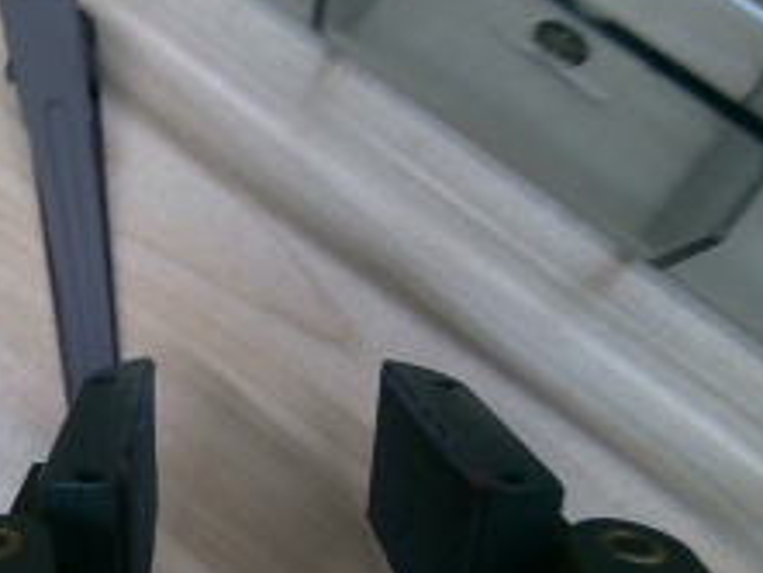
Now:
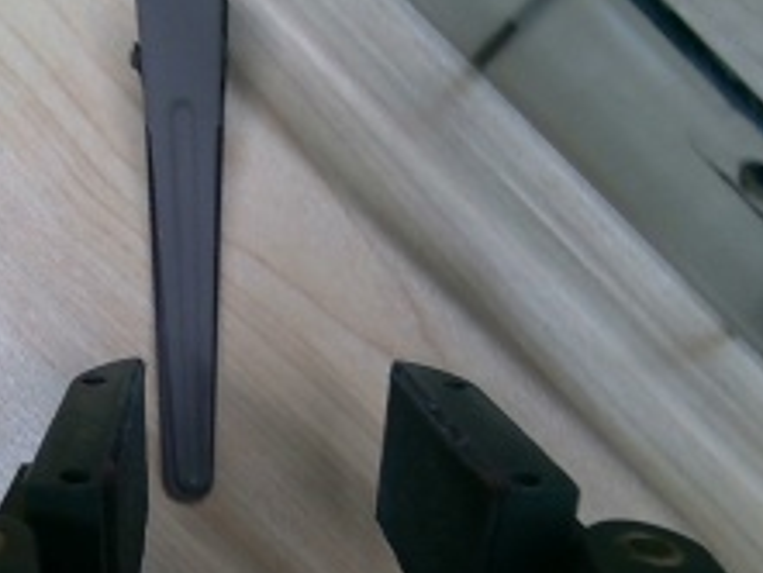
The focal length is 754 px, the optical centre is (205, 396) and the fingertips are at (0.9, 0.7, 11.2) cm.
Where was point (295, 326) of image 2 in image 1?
[191, 302]
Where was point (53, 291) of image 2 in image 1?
out of view
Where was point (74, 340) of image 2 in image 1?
out of view
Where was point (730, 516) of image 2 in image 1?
[661, 439]
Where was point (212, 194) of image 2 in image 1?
[94, 184]
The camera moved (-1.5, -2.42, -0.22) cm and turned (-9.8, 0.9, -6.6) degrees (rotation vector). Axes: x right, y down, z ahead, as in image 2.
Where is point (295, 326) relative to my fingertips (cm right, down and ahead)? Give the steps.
In image 1: (191, 302)
Lens distortion: small
Corrected for the turn = (191, 302) rotated by (9.8, -0.9, 6.6) degrees = (197, 165)
Shift in y = 165 - 326 = -161 px
Pixels from centre = 165 - 396 = -231 px
Depth = (focal length * move down - pixels from centre * move ahead) / shift = (754 * (-2.42) - (-231) * (-0.22)) / (-161) = (-1824.68 - 50.82) / (-161) = -1875.5 / (-161) = 11.6 cm
Right of the camera = (x - centre x) * depth / focal length = (295 - 205) * 11.6 / 754 = 1.4 cm
Down from the camera = (y - centre y) * depth / focal length = (326 - 396) * 11.6 / 754 = -1.1 cm
From the fingertips = (right, down, depth) - fingertips = (1.4, -1.1, 11.6) - (0.9, 0.7, 11.2) = (0.5, -1.8, 0.4) cm
Would the fingertips close on that exact spot? maybe
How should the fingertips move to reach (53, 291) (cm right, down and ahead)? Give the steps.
In image 1: out of view, so can't triangulate
Depth by eye: about 11.8 cm
Right of the camera = (x - centre x) * depth / focal length = (53 - 205) * 11.8 / 754 = -2.4 cm
Down from the camera = (y - centre y) * depth / focal length = (291 - 396) * 11.8 / 754 = -1.6 cm
From the fingertips = (right, down, depth) - fingertips = (-2.4, -1.6, 11.8) - (0.9, 0.7, 11.2) = (-3.3, -2.3, 0.6) cm
Would the fingertips close on that exact spot? no
